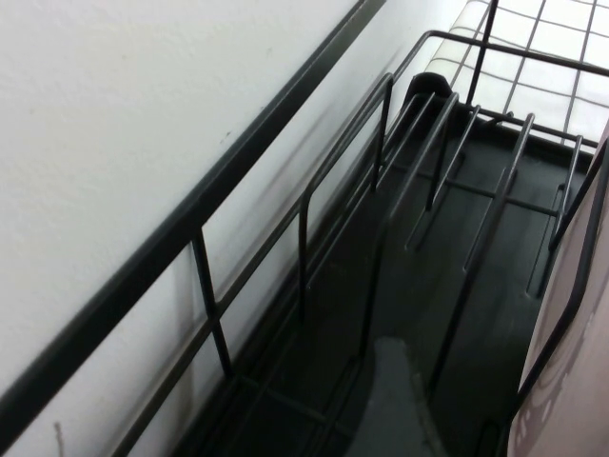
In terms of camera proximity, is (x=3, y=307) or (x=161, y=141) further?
(x=161, y=141)

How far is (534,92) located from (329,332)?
0.241 metres

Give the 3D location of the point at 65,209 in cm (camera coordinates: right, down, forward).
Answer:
(-5.0, -0.5, 12.0)

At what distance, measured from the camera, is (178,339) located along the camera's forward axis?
0.192 m

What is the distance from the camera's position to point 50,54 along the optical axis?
104 millimetres

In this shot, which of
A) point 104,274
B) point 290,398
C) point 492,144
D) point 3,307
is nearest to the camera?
point 3,307

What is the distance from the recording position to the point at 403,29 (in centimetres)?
31.8

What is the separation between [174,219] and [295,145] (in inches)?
3.40

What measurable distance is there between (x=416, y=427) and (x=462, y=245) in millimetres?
230

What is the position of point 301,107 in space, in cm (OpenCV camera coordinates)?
(-0.2, -4.9, 22.4)

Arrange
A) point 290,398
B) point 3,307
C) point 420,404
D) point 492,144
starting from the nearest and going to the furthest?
point 420,404
point 3,307
point 290,398
point 492,144

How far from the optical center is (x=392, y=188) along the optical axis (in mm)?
325

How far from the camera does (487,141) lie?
355 millimetres

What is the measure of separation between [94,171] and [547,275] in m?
0.232

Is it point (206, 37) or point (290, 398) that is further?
point (290, 398)

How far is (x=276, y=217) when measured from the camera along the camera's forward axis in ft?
0.780

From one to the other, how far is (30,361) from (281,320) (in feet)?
0.483

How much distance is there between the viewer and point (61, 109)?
11.1 centimetres

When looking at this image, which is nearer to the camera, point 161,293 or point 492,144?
point 161,293

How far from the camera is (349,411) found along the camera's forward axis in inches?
9.40

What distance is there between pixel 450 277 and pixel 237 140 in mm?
149

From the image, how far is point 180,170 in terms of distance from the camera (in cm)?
15.6

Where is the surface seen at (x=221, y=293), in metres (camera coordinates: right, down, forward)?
(-0.031, 0.022, 0.212)
